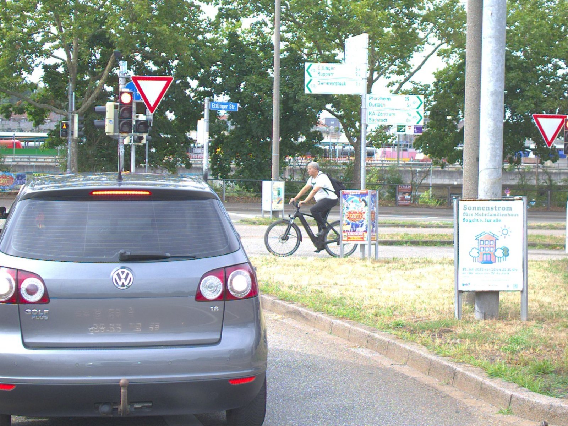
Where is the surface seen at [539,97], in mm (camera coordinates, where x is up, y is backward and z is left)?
(4734, -50208, -10515)

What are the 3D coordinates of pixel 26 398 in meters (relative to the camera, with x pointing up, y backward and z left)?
(-1.00, -6.55, 1.39)

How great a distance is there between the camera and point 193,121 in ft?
165

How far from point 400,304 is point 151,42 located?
35943 millimetres

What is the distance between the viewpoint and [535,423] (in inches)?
303

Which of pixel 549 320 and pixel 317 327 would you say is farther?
pixel 317 327

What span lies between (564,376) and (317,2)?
123ft

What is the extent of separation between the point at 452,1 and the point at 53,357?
44.0 m

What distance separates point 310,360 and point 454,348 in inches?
48.8

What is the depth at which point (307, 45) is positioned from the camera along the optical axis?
2000 inches

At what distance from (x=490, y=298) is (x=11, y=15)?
3627 cm

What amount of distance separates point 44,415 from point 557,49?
4623 cm

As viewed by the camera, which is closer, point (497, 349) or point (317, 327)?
point (497, 349)

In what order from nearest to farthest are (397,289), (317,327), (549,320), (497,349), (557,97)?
(497,349) < (549,320) < (317,327) < (397,289) < (557,97)

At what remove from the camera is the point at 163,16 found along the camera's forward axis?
4285 cm

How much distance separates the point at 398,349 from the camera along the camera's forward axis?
10222mm

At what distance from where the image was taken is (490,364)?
9141mm

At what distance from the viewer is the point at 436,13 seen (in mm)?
50938

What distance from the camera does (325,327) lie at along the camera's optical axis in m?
12.3

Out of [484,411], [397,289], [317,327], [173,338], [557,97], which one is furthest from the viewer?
[557,97]

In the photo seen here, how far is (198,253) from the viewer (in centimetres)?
810

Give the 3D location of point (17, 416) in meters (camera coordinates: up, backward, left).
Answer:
(-1.11, -6.67, 1.47)

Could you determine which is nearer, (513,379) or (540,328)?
(513,379)
